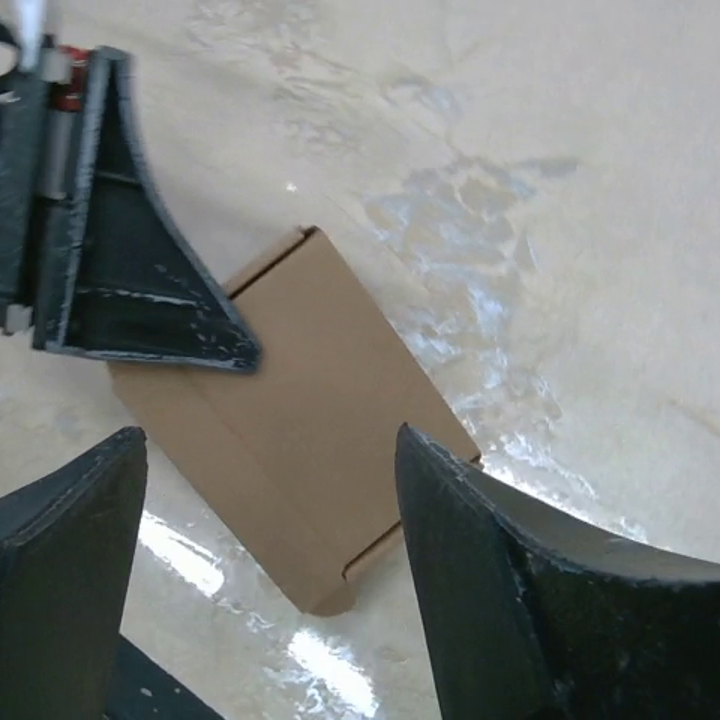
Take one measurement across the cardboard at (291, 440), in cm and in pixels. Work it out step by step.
Real size: about 10.6 cm
Opposite edges: (208, 502), (410, 355)
Size in the image = sqrt((410 - 208)^2 + (502 - 355)^2) = 250 px
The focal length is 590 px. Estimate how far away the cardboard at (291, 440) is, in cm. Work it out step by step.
Depth = focal length * real size / size in the image = 590 * 10.6 / 250 = 25.0 cm
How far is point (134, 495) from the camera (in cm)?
13.6
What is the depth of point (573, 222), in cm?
30.6
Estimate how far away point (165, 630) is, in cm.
29.3
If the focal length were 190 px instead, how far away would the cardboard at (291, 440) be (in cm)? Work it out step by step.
Depth = focal length * real size / size in the image = 190 * 10.6 / 250 = 8.1 cm
